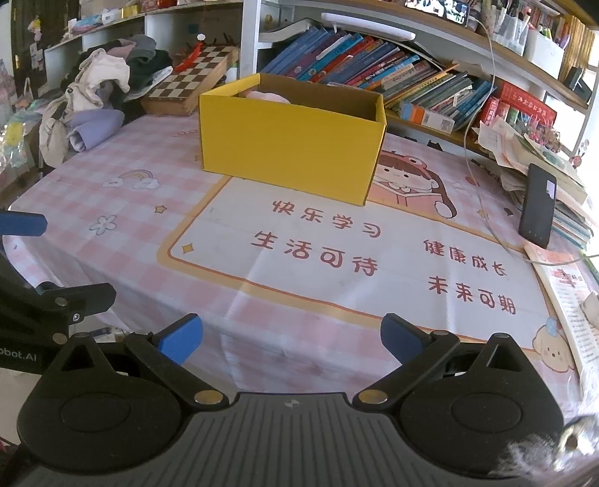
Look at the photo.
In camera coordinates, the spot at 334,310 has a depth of twenty-four centimetres.
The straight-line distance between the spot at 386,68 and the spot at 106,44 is eighty centimetres.
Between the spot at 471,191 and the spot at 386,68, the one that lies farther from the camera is the spot at 386,68.
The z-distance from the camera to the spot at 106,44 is fifty-two centimetres.
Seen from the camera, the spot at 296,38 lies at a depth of sixty centimetres.
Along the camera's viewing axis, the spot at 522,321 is twenty-four centimetres out.
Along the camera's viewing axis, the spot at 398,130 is sixty-seven centimetres out.
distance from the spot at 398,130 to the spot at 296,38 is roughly thirty-eight centimetres
